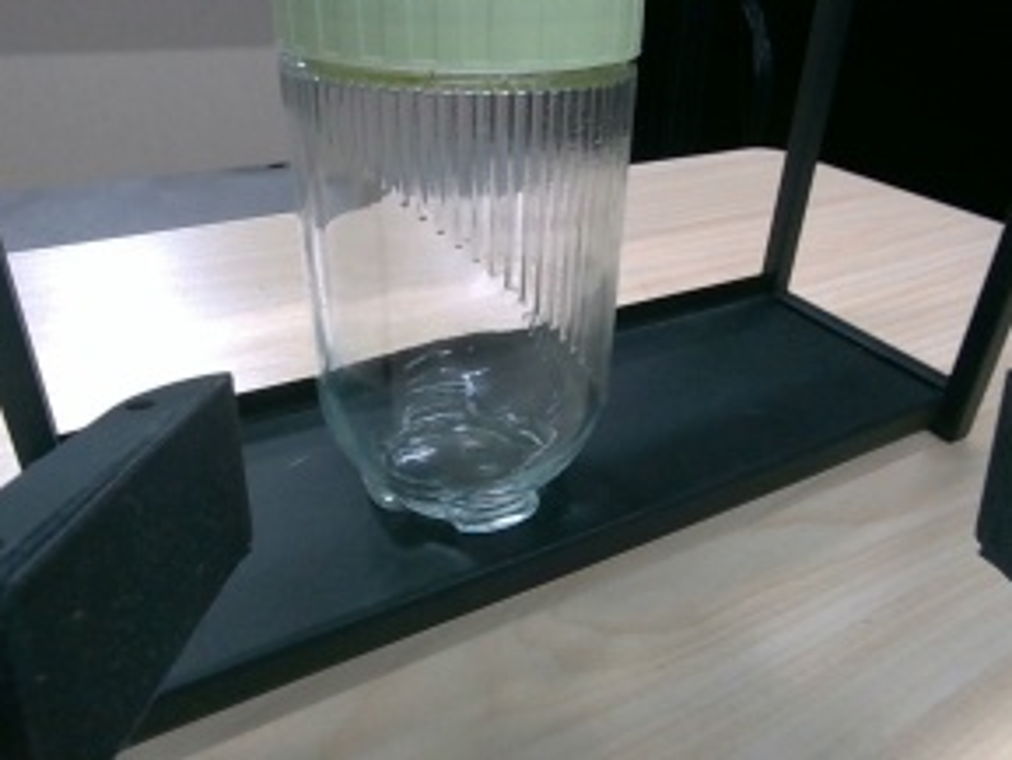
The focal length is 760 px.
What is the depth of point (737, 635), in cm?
20.0
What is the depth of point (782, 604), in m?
0.210
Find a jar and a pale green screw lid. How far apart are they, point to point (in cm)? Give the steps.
Jar: pixel (460, 75), depth ≈ 13.8 cm
Pale green screw lid: pixel (428, 15), depth ≈ 13.3 cm
Offset across the image ≈ 1.0 cm
Depth offset = 13.8 − 13.3 = 0.5 cm
Straight-line distance = √(offset across the image² + depth offset²) = √(1.0² + 0.5²) = 1.1 cm
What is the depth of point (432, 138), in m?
0.145
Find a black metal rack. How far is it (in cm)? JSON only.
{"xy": [758, 390], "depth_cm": 28.1}
